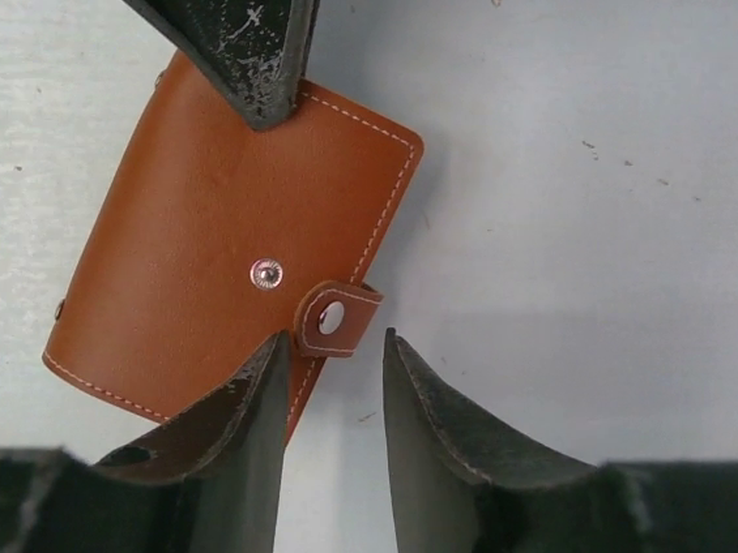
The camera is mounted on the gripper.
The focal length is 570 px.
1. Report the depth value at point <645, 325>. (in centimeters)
21.0 cm from the camera.
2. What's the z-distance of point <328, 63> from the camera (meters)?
It's roughly 0.176 m from the lens.
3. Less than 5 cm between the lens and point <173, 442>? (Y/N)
N
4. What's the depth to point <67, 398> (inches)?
7.0 in from the camera.
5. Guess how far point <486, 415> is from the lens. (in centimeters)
About 9.2 cm from the camera.
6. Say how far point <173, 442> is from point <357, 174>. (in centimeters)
Close to 9.7 cm.
